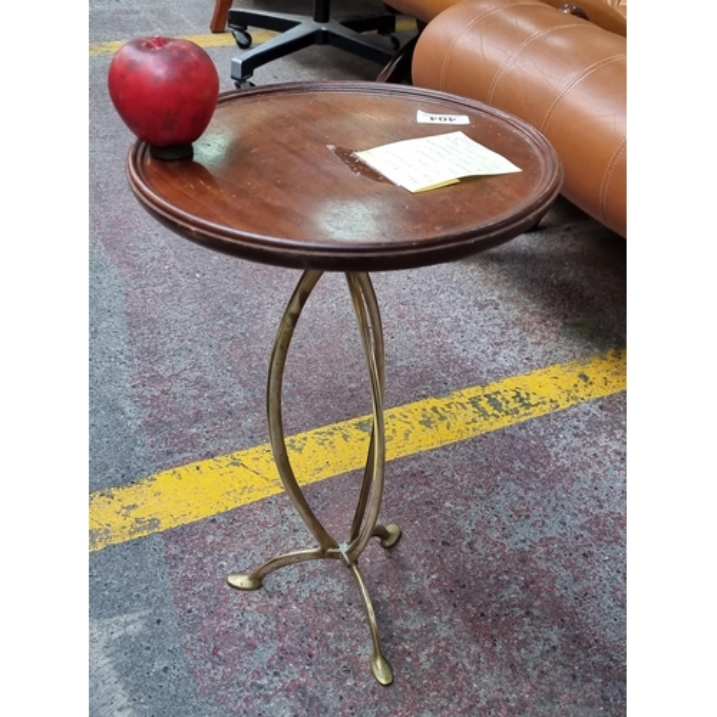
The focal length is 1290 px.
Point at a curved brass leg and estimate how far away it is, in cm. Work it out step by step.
Position in the image: (372, 463)
Endpoints: (320, 271), (380, 681)
Size in the image = √((380 - 320)² + (681 - 271)²) = 414 px
Real size ≈ 41.8 cm
Depth = focal length × real size / size in the image = 1290 × 41.8 / 414 = 130.2 cm
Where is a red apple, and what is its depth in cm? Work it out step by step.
Position in the image: (164, 91)
Endpoints: (129, 42), (198, 136)
Size in the image = √((198 - 129)² + (136 - 42)²) = 117 px
Real size ≈ 10.2 cm
Depth = focal length × real size / size in the image = 1290 × 10.2 / 117 = 112.5 cm
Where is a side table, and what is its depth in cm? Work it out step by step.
Position in the image: (342, 228)
Endpoints: (346, 82), (376, 676)
Size in the image = √((376 - 346)² + (676 - 82)²) = 595 px
Real size ≈ 53.3 cm
Depth = focal length × real size / size in the image = 1290 × 53.3 / 595 = 115.6 cm
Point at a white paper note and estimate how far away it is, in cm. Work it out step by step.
Position in the image: (435, 161)
Endpoints: (359, 158), (519, 168)
Size in the image = √((519 - 359)² + (168 - 158)²) = 160 px
Real size ≈ 14.9 cm
Depth = focal length × real size / size in the image = 1290 × 14.9 / 160 = 120.1 cm
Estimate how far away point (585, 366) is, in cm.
179.3
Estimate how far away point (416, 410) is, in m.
1.681
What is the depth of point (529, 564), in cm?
144.6
